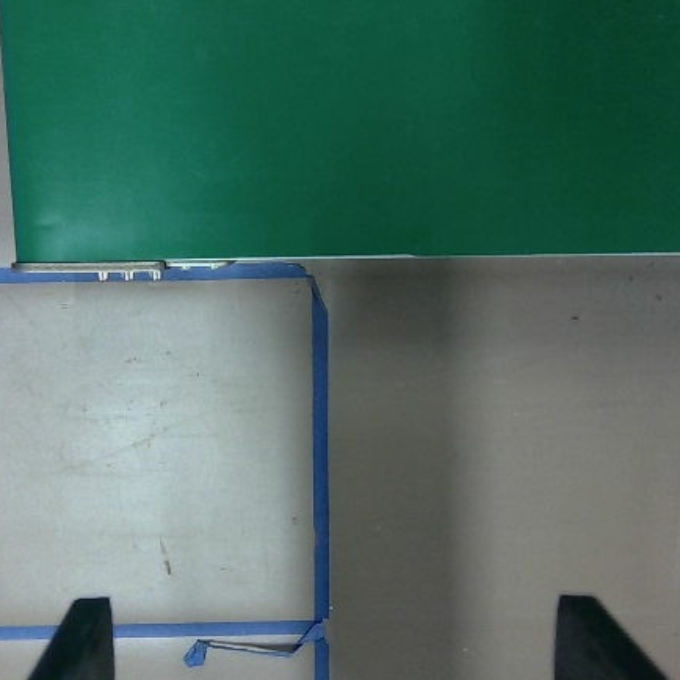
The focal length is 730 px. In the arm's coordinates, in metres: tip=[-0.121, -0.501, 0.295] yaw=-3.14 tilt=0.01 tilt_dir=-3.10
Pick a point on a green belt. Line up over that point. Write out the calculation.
Green belt: pixel (405, 115)
Going straight down, the gripper lands at: (301, 387)
Gap right in the image: about 0.053 m
Gap up in the image: about 0.152 m
Image right, in the arm's axes = (cos(yaw), sin(yaw)) = (cos(-3.14), sin(-3.14)) = (-1.000, -0.002)
Image up, in the arm's axes = (-sin(yaw), cos(yaw)) = (0.002, -1.000)
Move = gap right * image right + gap up * image up = 0.053 * (-1.000, -0.002) + 0.152 * (0.002, -1.000) = (-0.053, -0.152) m
Target = tip + move = (-0.121, -0.501) + (-0.053, -0.152) = (-0.174, -0.653) m
Distance to move = sqrt((-0.053)^2 + (-0.152)^2) = 0.161 m
Lined up already (within 0.02 m)? 0.161 >= 0.02, so no
